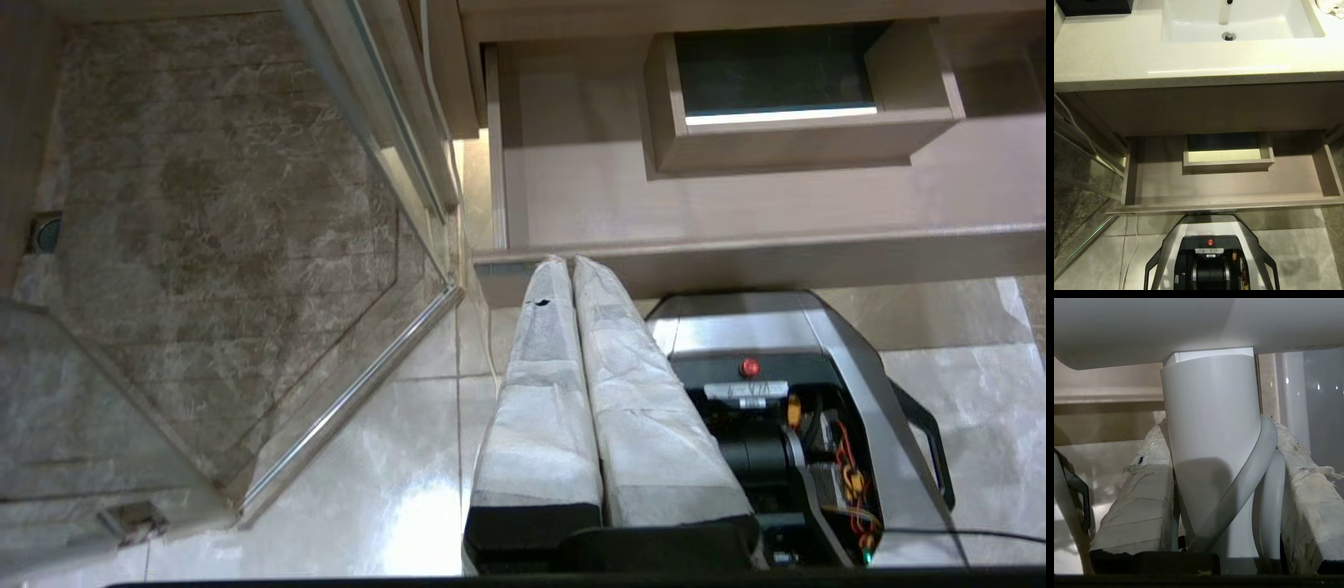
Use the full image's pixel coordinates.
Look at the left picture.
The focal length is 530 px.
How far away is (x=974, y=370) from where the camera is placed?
1012 mm

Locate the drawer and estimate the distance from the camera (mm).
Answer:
(735, 198), 819 mm

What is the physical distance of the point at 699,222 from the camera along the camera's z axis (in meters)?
0.808

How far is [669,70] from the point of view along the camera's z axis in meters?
0.736

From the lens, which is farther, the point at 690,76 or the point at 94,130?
the point at 94,130

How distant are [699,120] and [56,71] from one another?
135.2cm

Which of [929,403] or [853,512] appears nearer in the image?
[853,512]

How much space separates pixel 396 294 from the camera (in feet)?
3.314

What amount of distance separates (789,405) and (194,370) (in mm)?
1034

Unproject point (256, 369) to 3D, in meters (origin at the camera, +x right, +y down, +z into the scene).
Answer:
(-0.492, 0.122, 0.970)

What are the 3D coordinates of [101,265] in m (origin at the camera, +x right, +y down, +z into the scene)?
(-0.830, -0.076, 1.031)

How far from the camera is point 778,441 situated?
0.795 meters

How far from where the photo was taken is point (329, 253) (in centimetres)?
102.9

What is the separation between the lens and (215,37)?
1.175 meters

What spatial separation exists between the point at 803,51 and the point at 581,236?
537 millimetres

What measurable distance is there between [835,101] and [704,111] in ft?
0.742

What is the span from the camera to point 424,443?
95.7 centimetres
